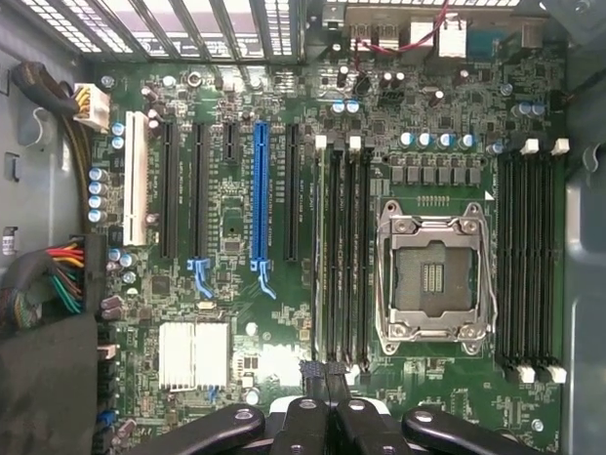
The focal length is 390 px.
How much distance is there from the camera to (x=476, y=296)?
0.841ft

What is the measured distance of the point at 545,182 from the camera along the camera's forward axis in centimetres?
25.6

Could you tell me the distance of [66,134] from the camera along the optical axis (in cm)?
24.5

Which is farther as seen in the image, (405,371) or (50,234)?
(405,371)

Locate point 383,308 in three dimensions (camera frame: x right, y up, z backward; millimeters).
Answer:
(54, -54, -256)

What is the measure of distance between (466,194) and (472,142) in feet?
0.12

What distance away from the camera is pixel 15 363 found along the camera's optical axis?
168mm

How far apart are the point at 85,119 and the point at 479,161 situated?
0.843 feet

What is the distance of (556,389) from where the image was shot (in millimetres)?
258

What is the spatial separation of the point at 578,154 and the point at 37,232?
13.40 inches

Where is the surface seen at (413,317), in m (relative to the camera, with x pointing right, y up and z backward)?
(0.073, -0.060, -0.253)

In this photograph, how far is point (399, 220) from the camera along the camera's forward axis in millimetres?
254

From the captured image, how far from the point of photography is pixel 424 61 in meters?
0.25

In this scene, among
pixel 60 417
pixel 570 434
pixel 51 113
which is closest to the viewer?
pixel 60 417

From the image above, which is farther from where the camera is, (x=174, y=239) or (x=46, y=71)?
(x=174, y=239)

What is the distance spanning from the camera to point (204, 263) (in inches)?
9.87

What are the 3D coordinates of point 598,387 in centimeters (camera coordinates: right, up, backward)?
(18.1, -9.8, -23.1)

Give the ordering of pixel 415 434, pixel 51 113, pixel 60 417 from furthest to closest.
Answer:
pixel 51 113 > pixel 60 417 > pixel 415 434

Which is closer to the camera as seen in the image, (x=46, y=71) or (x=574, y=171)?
(x=46, y=71)

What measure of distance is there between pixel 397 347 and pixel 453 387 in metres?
0.05

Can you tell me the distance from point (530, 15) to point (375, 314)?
8.22 inches

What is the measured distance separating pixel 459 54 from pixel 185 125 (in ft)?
0.59

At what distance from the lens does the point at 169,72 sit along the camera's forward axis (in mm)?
260
